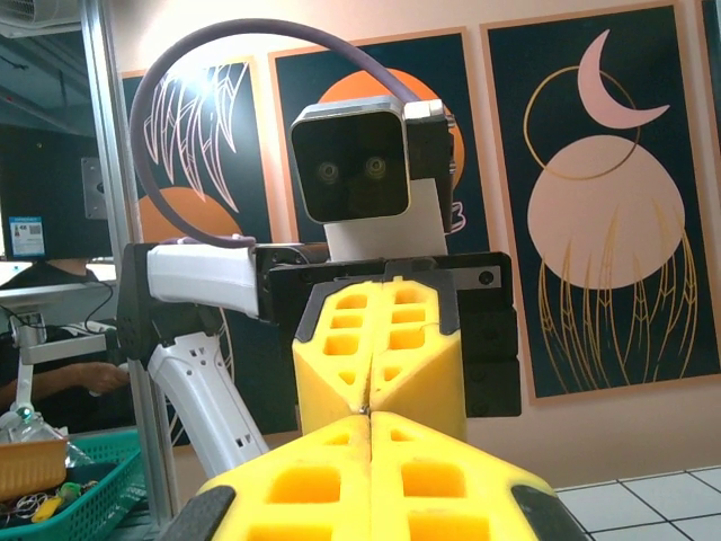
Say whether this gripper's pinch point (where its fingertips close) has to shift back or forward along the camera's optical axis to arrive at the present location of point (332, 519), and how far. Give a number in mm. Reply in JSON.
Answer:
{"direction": "back", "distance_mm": 36}

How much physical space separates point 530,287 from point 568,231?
0.365 ft

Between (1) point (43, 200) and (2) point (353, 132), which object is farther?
(1) point (43, 200)

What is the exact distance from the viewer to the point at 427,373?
4.62 inches

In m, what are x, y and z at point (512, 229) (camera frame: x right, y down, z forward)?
(0.247, -0.075, 0.724)

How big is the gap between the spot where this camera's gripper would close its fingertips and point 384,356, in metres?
0.032

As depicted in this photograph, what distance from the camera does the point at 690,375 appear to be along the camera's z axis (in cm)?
72.4

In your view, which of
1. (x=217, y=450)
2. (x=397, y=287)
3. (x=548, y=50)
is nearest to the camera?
(x=397, y=287)

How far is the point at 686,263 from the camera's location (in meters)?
0.724

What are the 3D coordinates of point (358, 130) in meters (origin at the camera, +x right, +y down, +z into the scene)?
(0.000, -0.052, 0.159)

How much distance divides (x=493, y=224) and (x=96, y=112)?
25.87 inches

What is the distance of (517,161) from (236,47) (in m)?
0.494

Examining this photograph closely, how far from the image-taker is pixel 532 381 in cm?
72.5

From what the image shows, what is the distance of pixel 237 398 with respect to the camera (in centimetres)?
45.4

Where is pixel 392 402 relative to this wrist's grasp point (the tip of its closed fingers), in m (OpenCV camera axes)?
(0.006, -0.003, 0.017)

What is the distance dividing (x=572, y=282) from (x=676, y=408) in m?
0.267

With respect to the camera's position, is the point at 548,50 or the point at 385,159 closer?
the point at 385,159

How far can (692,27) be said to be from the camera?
0.714 metres

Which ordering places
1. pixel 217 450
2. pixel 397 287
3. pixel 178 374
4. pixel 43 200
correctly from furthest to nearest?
1. pixel 43 200
2. pixel 178 374
3. pixel 217 450
4. pixel 397 287

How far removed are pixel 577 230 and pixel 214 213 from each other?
1.947 ft

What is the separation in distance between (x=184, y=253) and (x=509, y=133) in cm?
55.3

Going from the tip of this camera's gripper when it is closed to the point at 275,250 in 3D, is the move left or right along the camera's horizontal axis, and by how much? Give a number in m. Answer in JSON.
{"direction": "left", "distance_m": 0.067}

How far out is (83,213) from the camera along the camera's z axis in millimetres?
817

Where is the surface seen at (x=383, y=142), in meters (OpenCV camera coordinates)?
(0.008, -0.048, 0.161)

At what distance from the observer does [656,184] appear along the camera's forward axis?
2.372ft

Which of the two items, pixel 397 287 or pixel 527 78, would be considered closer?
pixel 397 287

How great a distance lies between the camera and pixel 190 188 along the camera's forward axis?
724 millimetres
